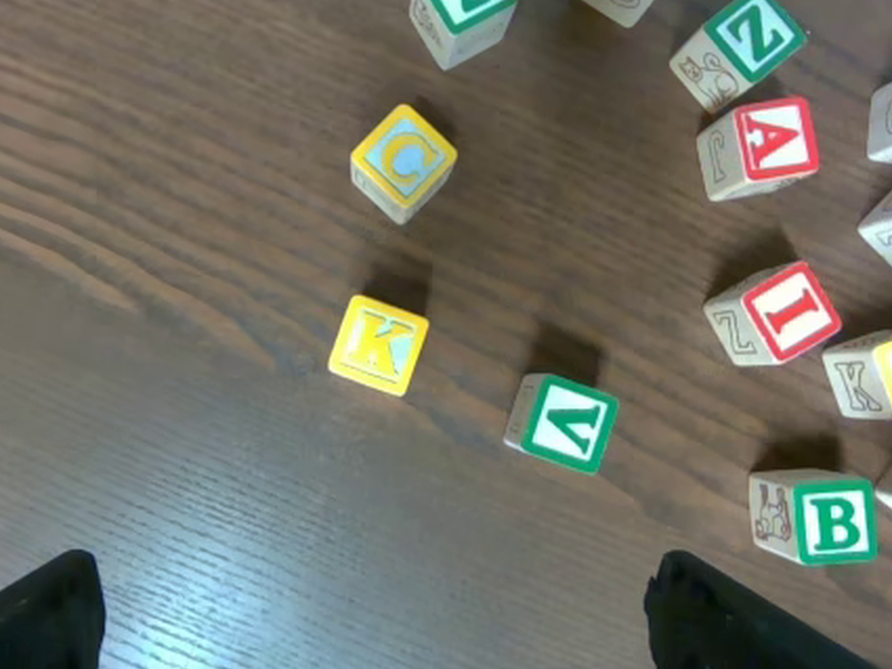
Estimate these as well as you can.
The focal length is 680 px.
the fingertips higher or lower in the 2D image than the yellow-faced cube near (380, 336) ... lower
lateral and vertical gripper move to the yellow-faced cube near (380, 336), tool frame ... 0.2 in to the right / 1.3 in down
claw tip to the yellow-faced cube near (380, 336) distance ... 6.3 in
